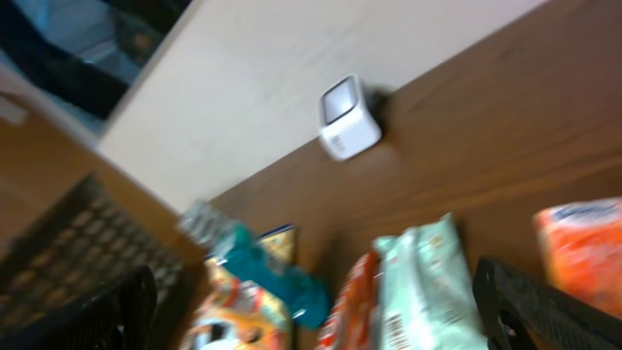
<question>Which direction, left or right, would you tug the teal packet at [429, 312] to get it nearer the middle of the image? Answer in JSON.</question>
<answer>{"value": "left"}</answer>
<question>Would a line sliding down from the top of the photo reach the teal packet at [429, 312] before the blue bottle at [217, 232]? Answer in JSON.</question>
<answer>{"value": "no"}</answer>
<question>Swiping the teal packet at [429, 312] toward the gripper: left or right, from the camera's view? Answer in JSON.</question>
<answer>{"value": "left"}</answer>
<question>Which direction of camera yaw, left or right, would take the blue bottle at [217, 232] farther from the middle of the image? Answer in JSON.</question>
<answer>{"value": "right"}</answer>
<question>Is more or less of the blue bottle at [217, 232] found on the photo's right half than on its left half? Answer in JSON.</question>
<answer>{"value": "less"}</answer>
